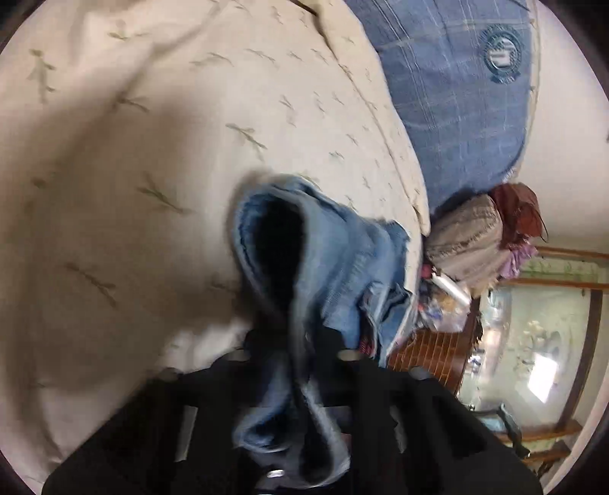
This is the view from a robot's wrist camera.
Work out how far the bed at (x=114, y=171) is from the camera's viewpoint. 0.067 meters
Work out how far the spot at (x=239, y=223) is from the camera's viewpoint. 0.112 meters
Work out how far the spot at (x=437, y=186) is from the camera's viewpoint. 0.589 meters
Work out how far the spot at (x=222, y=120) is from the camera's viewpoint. 0.105 meters
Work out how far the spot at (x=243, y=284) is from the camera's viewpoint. 0.126 meters
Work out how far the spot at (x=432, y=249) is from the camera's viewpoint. 0.714 meters
